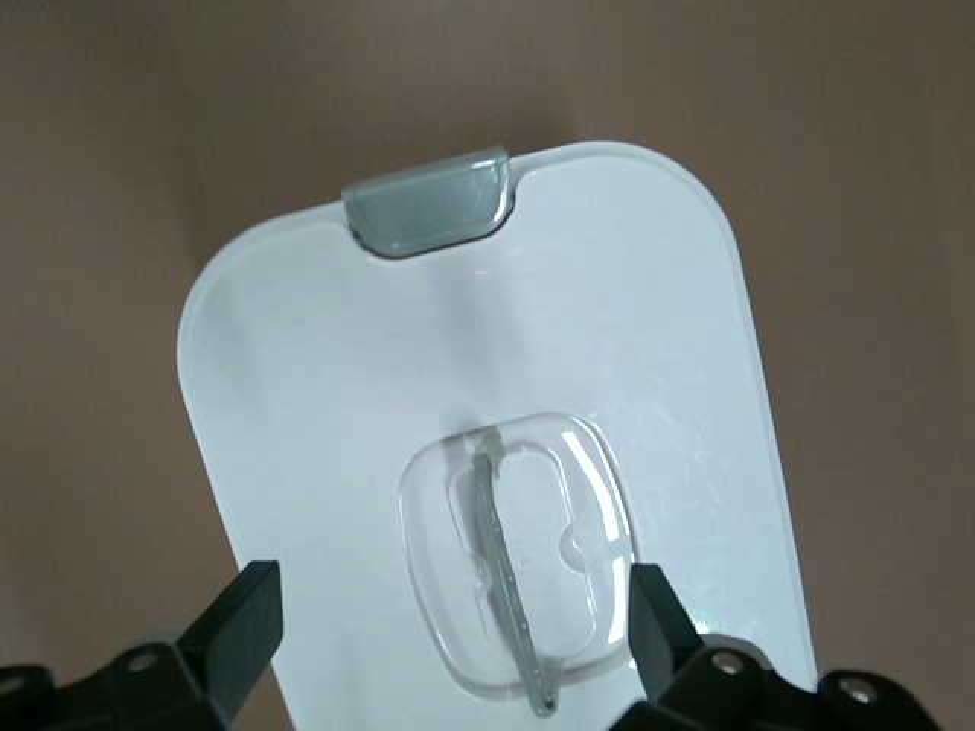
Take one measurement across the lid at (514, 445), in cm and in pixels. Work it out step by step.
Physical size ≈ 23.5 cm
Opposite edges: (219, 505), (766, 395)
Size in pixels = √((766 − 219)² + (505 − 395)²) = 558 px
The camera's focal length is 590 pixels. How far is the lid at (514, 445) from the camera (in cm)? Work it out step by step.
Depth = focal length × physical size / size in pixels = 590 × 23.5 / 558 = 24.8 cm
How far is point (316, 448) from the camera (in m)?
0.243
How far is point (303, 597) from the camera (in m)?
0.254
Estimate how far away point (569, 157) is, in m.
0.230
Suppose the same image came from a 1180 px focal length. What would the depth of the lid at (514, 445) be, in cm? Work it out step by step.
Depth = focal length × physical size / size in pixels = 1180 × 23.5 / 558 = 49.7 cm
